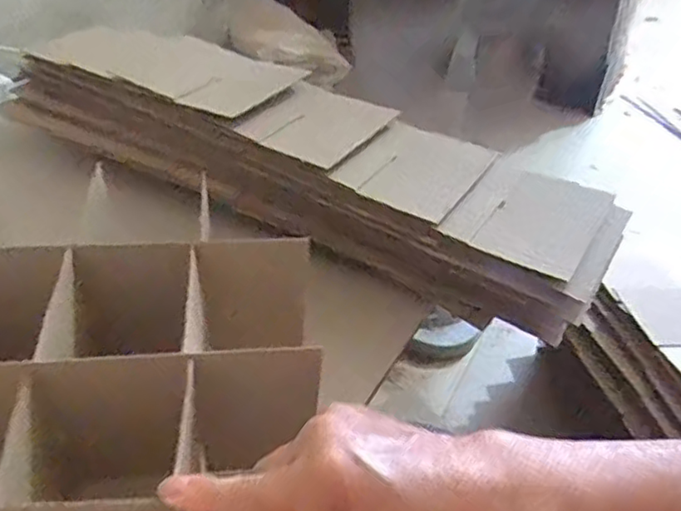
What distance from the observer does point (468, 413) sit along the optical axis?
106.8 centimetres

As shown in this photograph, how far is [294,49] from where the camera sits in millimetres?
1458

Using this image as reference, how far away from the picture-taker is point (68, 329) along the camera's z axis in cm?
46.8

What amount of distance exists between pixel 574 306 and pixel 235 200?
35.6 centimetres

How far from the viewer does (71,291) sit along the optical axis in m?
0.465

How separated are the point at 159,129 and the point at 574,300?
1.541 feet

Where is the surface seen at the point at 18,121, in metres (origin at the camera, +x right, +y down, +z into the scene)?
(-0.407, -0.170, 0.784)

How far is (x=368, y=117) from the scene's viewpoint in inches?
26.05

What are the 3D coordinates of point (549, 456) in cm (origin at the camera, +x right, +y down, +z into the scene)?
(9.7, 9.3, 29.3)

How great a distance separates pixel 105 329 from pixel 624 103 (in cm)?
189.2

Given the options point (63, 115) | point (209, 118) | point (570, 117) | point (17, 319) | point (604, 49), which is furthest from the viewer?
point (570, 117)

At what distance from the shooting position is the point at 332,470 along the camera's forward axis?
258mm

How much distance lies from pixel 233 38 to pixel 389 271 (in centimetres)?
94.2

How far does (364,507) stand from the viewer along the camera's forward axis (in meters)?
0.259

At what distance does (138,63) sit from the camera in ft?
2.410

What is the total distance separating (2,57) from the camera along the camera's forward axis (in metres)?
0.919

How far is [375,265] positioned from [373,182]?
0.309 feet

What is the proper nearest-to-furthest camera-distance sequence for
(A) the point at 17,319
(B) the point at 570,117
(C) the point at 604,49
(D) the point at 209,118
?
(A) the point at 17,319, (D) the point at 209,118, (C) the point at 604,49, (B) the point at 570,117

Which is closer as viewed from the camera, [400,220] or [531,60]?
[400,220]

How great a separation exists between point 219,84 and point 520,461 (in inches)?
22.44

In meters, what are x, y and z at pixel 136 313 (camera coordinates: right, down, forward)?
(-0.157, 0.044, 0.479)

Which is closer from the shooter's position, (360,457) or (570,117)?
(360,457)

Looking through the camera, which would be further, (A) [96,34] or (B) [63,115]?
(A) [96,34]
